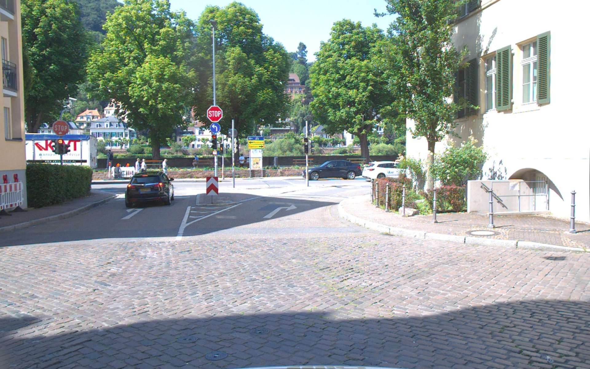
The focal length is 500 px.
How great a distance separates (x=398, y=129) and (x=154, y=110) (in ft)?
82.2

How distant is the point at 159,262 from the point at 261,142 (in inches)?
1470

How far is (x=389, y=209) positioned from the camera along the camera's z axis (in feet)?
52.9

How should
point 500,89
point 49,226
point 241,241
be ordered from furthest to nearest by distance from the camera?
1. point 500,89
2. point 49,226
3. point 241,241

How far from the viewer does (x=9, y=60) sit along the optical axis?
19.1 meters

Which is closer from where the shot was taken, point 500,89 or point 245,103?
point 500,89

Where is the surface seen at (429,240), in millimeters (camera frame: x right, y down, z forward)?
(2768, 1198, 10585)

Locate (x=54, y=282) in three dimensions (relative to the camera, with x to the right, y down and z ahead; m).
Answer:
(-3.36, 1.32, 6.81)

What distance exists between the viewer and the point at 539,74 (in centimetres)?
1374

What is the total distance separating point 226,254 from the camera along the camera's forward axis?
9.20 metres

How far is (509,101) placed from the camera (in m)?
15.1

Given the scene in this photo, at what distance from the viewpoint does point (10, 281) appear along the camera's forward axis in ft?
23.1

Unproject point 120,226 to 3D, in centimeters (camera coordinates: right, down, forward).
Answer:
(-500, 120, 1382)

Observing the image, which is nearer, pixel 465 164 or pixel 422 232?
pixel 422 232

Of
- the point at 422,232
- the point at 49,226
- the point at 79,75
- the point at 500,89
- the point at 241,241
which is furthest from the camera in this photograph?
the point at 79,75

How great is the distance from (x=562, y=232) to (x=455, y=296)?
589cm

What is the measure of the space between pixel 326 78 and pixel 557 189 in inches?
1577

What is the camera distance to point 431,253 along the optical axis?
9.09 metres

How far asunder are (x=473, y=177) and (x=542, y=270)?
7551 mm

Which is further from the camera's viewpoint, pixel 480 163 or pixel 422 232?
pixel 480 163

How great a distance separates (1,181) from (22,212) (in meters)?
1.22

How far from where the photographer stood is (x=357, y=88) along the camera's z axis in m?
53.4

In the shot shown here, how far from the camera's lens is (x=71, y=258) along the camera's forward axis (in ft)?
28.7
